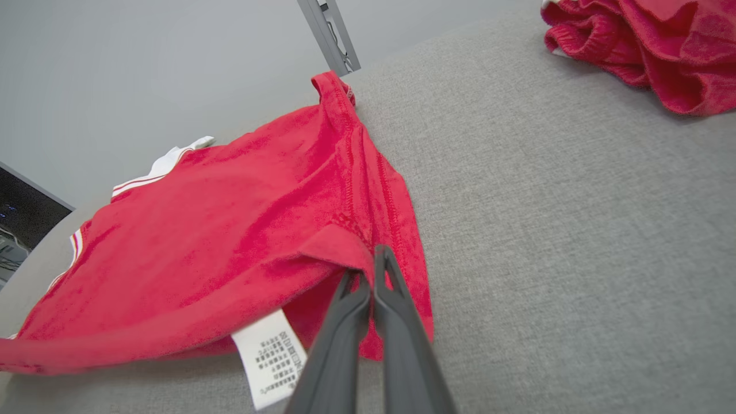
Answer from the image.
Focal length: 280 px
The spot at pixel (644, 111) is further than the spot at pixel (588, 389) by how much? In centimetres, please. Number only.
5.5

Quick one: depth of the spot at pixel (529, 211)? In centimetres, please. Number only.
15.3

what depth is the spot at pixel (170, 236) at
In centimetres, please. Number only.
25.7

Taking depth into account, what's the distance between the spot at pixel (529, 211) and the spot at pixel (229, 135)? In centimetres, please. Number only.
37.9

